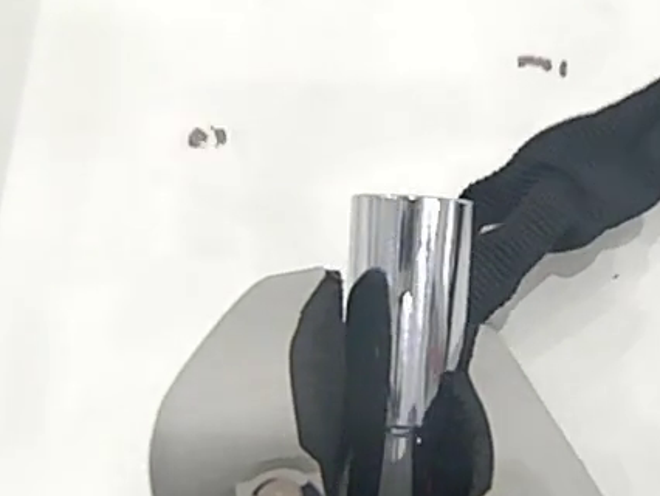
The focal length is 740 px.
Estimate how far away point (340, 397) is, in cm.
10.8
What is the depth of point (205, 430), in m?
0.094
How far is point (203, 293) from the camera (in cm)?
16.3
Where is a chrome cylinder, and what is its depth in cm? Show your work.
Position in the image: (408, 247)
Edge pixels: (348, 358), (458, 364)
Apparent size = √((458 − 348)² + (364 − 358)²) = 110 px
Actual size ≈ 1.6 cm
Depth = focal length × actual size ÷ apparent size = 740 × 1.6 ÷ 110 = 10.8 cm
